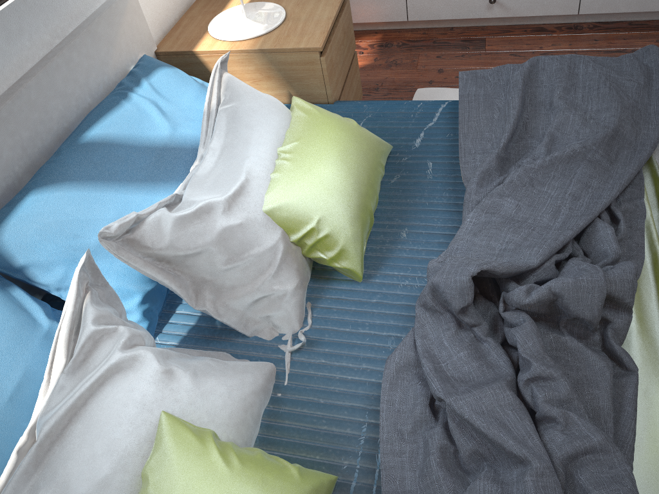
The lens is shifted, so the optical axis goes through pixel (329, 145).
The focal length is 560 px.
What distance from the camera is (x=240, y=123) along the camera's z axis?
146 cm

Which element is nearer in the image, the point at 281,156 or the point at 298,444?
the point at 298,444

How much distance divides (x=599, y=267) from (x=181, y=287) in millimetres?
813

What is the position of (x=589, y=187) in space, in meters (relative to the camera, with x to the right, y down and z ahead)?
(0.58, 0.09, 1.24)

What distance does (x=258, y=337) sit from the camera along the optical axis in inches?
48.7

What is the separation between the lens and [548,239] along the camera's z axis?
3.66 ft

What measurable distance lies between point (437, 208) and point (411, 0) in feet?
4.97

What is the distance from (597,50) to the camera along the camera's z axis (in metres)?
2.43

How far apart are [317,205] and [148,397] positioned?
1.72 ft

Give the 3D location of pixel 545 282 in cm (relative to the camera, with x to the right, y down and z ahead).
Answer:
(42, 26, 108)

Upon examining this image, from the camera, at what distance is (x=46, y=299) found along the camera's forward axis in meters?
1.43

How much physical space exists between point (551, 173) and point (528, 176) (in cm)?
6

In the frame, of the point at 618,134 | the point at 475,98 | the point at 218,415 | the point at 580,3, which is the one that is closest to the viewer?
the point at 218,415

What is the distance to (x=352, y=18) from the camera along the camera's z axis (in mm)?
2823

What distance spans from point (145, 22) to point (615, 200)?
58.6 inches

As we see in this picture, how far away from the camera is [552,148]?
1.36m

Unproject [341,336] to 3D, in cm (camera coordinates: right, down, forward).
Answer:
(3, 41, 121)

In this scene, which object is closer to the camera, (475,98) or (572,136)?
(572,136)

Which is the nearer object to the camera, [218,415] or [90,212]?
[218,415]

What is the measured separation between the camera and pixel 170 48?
75.4 inches

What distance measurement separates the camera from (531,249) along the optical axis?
1090 mm

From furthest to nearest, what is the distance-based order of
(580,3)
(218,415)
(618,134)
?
(580,3)
(618,134)
(218,415)

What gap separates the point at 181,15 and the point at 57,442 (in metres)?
1.60
